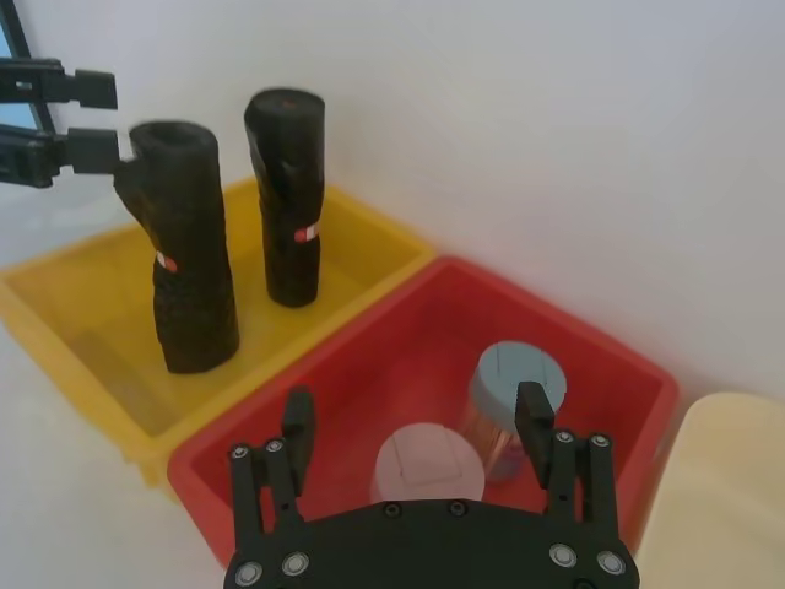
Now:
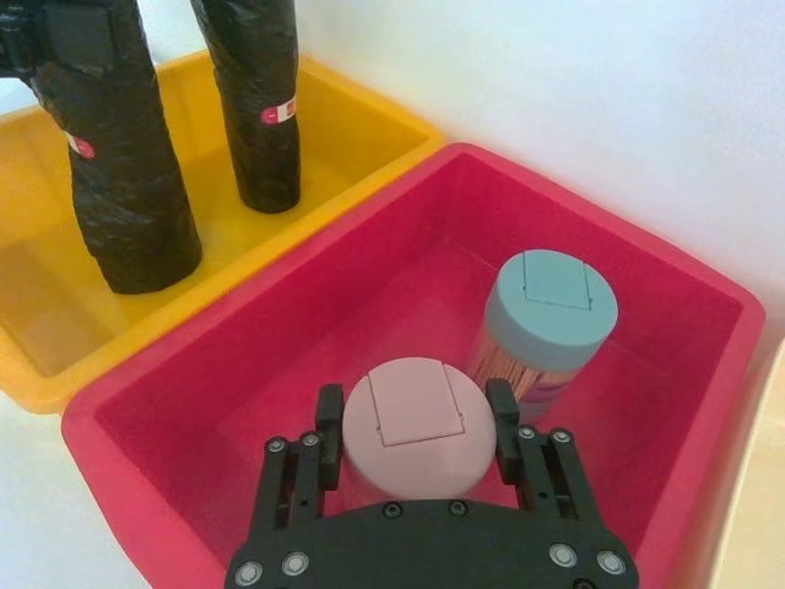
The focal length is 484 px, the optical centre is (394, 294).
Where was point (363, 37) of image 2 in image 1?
[370, 173]
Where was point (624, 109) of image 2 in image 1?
[568, 236]
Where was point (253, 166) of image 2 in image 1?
[283, 271]
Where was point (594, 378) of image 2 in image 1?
hidden
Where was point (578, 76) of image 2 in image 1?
[533, 212]
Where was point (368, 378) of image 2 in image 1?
[392, 437]
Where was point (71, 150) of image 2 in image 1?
[158, 264]
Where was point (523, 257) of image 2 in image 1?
[496, 346]
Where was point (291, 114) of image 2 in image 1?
[316, 234]
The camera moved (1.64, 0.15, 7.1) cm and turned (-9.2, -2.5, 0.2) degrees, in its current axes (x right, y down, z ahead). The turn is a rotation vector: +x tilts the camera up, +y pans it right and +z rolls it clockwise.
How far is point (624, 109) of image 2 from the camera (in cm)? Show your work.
In image 1: (568, 236)
Lens distortion: small
Without the rotation = (568, 236) rotated by (9.2, 2.5, -0.2) degrees = (598, 152)
Parallax in y = 152 - 109 = 43 px
Pixels from centre = 152 - 294 = -142 px
Depth = (focal length × move down - pixels from centre × move ahead) / parallax = (484 × 0.15 - (-142) × 7.1) / 43 = (72.6 - (-1008.2)) / 43 = 1080.8 / 43 = 25.1 cm
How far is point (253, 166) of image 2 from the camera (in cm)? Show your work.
In image 1: (283, 271)
Lens distortion: small
Without the rotation = (283, 271) rotated by (9.2, 2.5, -0.2) degrees = (303, 193)
Parallax in x = 303 - 253 = 50 px
Pixels from centre = 303 - 394 = -91 px
Depth = (focal length × move right - pixels from centre × move ahead) / parallax = (484 × 1.64 - (-91) × 7.1) / 50 = (793.76 - (-646.1)) / 50 = 1439.86 / 50 = 28.8 cm
